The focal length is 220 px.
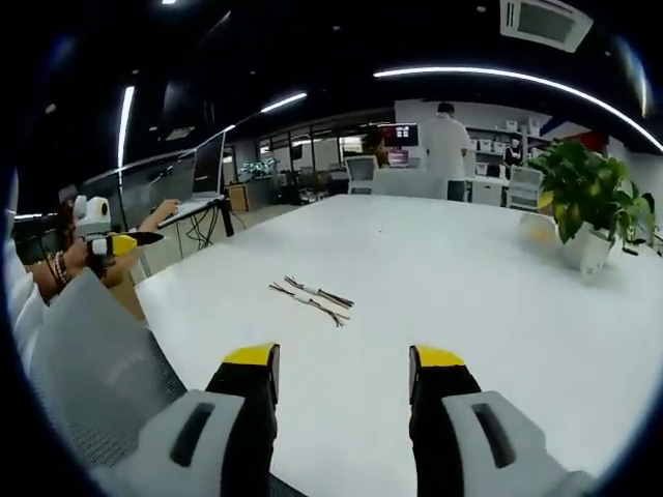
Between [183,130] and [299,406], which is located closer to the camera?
[299,406]

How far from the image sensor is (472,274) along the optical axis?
0.373 m

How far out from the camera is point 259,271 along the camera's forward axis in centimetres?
46.4

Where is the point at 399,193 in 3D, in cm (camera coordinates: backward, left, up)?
(-118.6, -33.8, 33.5)

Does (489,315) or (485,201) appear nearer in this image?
(489,315)

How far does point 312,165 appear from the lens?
5367 millimetres

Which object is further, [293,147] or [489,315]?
[293,147]

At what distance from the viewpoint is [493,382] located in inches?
6.52

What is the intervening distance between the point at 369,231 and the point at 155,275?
67.2cm

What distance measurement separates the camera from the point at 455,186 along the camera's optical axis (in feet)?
7.014

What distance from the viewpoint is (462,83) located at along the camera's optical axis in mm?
3264

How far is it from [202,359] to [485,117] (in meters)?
5.959

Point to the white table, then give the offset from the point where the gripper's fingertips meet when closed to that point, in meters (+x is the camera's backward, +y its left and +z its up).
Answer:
(455, 269), offset (-0.274, -0.222, 0.019)

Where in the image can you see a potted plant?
(591, 212)

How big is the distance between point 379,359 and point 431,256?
1.002 ft

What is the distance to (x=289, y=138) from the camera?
5.224 m

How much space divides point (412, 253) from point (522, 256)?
0.300 metres

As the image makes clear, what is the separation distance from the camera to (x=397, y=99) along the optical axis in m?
4.551

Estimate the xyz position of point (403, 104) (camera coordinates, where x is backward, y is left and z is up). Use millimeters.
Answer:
(-4564, -1642, 3829)
